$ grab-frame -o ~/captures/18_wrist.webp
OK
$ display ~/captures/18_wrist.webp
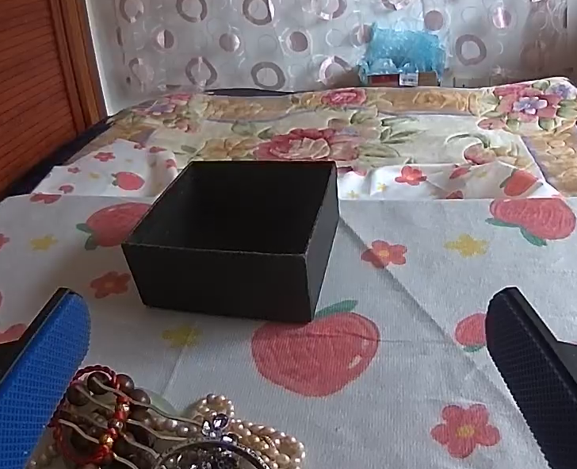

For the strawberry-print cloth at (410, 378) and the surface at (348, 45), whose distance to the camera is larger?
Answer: The surface at (348, 45) lies farther out.
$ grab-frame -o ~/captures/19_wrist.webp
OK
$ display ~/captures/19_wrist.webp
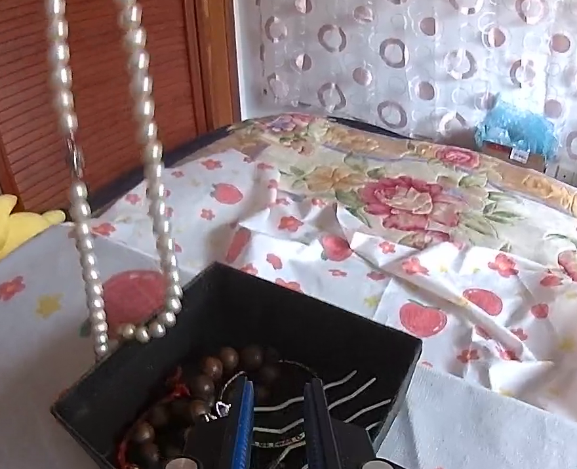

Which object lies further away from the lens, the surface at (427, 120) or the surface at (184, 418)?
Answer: the surface at (427, 120)
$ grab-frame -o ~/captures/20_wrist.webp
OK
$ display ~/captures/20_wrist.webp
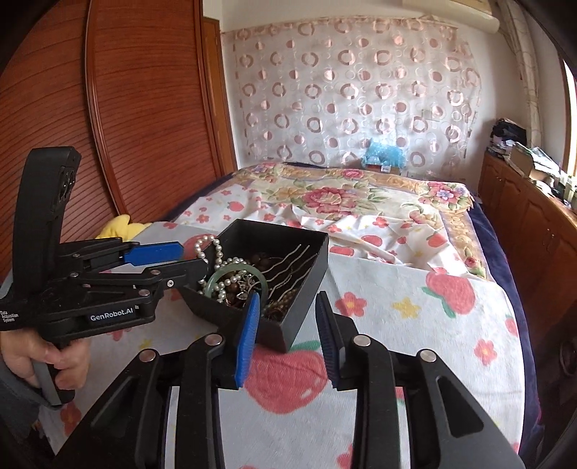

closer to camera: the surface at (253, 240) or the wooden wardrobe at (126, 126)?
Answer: The surface at (253, 240), it seems.
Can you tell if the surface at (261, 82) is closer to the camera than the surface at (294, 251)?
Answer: No.
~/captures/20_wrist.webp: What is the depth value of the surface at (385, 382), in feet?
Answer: 0.2 ft.
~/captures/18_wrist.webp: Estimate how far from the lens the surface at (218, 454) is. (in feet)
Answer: Roughly 0.7 ft from the viewpoint.
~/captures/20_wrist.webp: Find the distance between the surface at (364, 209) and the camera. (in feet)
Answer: It's 3.1 ft away.
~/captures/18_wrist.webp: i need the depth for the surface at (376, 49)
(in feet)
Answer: That's 6.6 ft.
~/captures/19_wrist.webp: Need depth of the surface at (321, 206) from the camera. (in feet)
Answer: The depth is 3.1 ft.
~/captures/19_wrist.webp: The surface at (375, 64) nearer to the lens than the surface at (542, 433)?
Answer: No.
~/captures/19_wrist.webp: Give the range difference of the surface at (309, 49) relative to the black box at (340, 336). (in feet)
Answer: About 5.8 ft further away.
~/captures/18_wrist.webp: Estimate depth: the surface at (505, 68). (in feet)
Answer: Depth: 6.4 ft.
